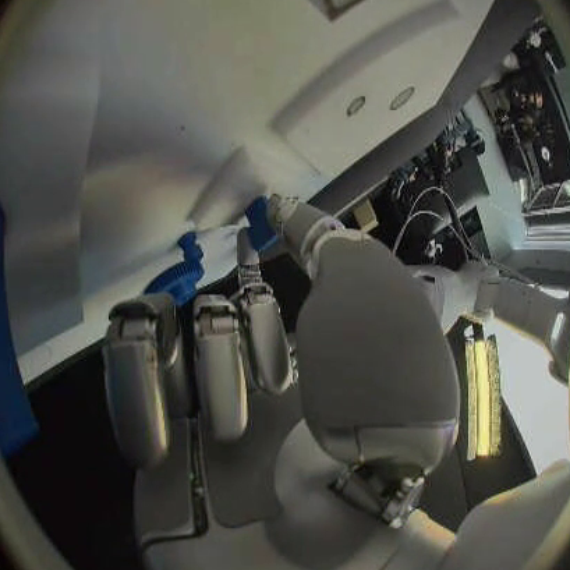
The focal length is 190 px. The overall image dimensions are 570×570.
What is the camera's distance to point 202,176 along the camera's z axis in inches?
3.16

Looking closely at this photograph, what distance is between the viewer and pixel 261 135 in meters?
0.08

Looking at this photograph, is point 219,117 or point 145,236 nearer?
point 219,117

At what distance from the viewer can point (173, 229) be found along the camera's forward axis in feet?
0.33

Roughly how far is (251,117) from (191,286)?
0.455ft

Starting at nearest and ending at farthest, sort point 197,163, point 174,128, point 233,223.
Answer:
point 174,128
point 197,163
point 233,223

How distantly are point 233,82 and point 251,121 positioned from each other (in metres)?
0.02

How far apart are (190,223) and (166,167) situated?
5.2cm

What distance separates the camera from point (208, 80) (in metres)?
0.04

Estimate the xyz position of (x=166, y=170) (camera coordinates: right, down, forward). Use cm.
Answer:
(-4.7, -3.6, 6.2)

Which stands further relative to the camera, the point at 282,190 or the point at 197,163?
the point at 282,190

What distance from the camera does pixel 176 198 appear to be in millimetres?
80

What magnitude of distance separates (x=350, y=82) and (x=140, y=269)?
0.500 feet

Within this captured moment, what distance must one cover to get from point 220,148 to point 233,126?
11mm

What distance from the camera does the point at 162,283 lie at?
139mm

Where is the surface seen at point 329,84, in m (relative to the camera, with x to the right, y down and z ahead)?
(0.019, -0.072, 0.065)

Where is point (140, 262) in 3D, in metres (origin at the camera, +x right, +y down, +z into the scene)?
(-0.094, -0.011, 0.102)

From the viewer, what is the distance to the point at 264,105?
64 millimetres

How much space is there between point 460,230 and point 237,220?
2.605ft

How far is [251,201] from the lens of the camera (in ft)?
0.45

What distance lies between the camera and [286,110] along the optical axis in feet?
0.24

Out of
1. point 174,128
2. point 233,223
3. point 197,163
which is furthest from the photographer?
point 233,223

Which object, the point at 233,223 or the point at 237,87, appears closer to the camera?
the point at 237,87
